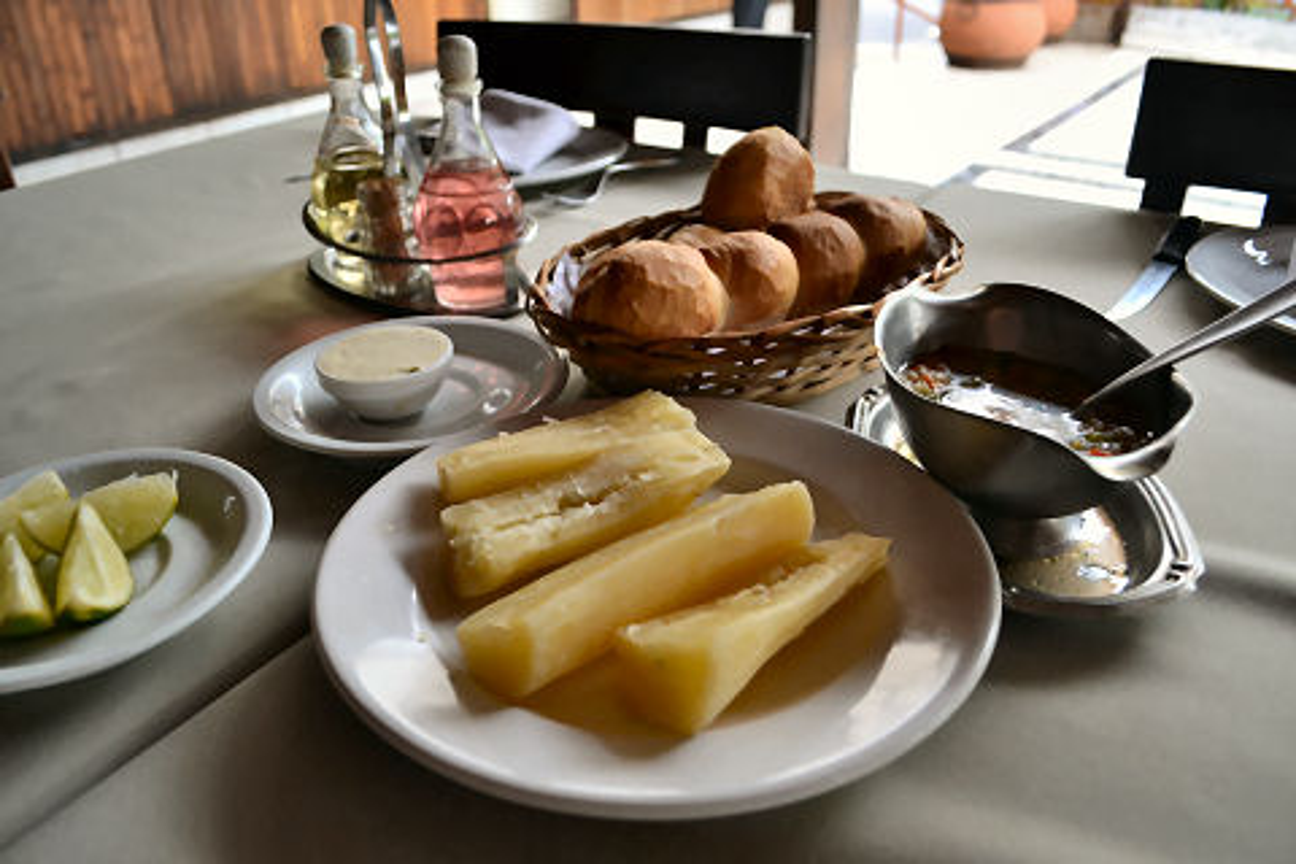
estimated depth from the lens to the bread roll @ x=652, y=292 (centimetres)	61
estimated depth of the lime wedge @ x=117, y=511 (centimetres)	53
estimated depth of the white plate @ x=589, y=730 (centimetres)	45
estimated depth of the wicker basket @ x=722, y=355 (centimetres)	60
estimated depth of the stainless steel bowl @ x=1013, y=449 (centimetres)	50
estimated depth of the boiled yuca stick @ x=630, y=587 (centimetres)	48
